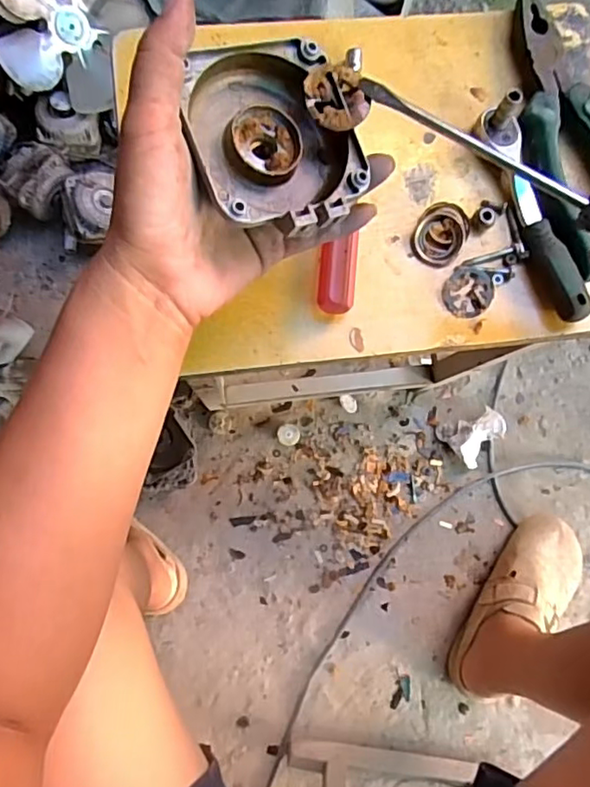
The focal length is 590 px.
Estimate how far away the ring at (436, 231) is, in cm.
39.1
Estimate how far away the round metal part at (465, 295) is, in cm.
39.1
